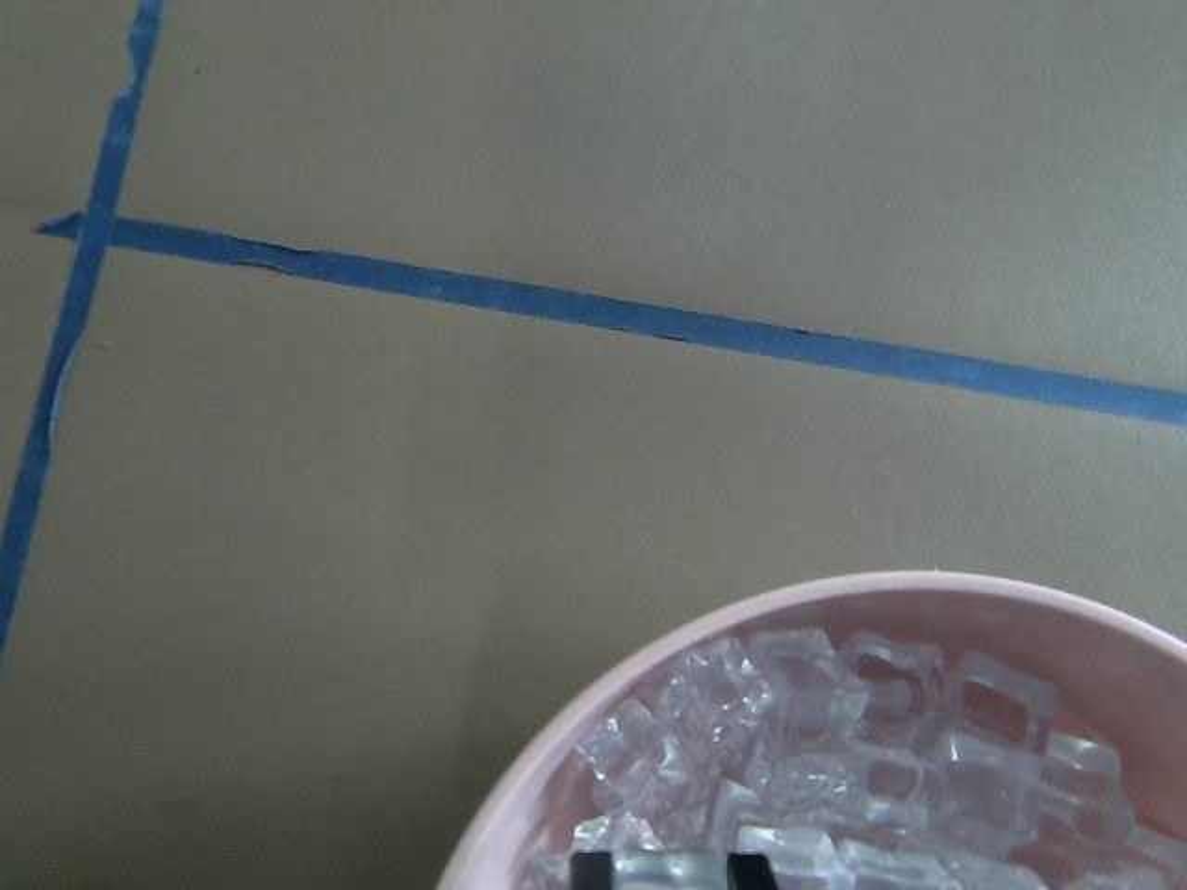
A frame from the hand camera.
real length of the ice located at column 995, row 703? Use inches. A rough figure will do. 1 in
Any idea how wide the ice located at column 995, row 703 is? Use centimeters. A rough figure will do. 2 cm
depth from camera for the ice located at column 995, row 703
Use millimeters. 211 mm
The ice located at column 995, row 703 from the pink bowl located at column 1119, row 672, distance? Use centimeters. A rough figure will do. 3 cm
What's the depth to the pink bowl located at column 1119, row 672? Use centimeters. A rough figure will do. 18 cm
